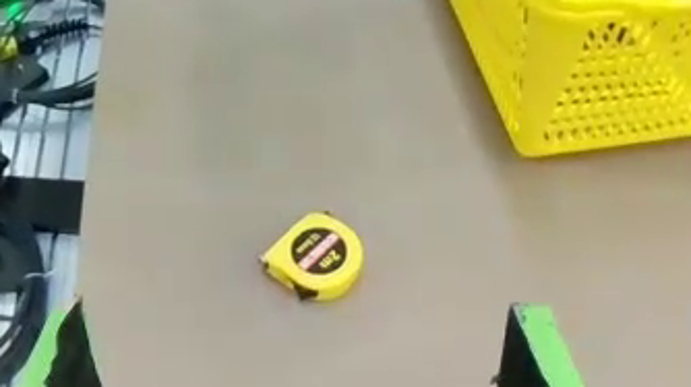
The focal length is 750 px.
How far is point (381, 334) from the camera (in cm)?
49.1
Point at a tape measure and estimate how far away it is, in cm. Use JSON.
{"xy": [315, 257], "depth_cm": 51.3}
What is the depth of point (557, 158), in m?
0.596
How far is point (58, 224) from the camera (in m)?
0.725
